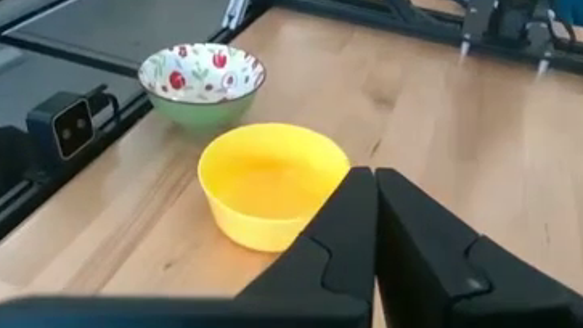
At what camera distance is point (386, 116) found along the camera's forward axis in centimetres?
47.0

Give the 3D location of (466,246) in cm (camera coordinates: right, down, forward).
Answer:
(2.4, 1.1, 6.9)

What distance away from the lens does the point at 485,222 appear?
0.387 metres

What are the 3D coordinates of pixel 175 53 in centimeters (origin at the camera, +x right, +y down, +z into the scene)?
(-9.9, -9.5, 44.3)

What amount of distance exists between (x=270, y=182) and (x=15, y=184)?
0.188 metres

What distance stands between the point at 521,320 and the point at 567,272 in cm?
36.8

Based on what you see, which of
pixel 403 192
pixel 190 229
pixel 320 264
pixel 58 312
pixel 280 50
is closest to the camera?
pixel 58 312

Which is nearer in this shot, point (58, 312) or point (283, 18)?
point (58, 312)

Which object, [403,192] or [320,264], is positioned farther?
[403,192]

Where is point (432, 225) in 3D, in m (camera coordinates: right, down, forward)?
(0.021, 0.009, 0.076)

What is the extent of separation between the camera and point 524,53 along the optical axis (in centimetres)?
54.0

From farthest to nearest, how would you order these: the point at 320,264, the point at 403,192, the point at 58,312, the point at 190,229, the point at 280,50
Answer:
the point at 280,50
the point at 190,229
the point at 403,192
the point at 320,264
the point at 58,312

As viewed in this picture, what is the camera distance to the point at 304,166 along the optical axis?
40.2 centimetres

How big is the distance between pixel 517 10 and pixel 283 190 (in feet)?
1.133

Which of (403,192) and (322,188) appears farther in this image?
(322,188)

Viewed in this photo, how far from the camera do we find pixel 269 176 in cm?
40.4

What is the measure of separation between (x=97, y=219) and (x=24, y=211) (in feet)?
0.171

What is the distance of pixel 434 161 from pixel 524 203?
7.7 centimetres

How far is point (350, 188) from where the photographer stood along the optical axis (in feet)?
0.301

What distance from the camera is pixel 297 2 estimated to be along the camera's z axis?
2.026ft

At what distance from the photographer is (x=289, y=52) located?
548 millimetres

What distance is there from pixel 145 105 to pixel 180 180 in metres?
0.104

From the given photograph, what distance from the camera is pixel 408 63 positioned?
0.542 m
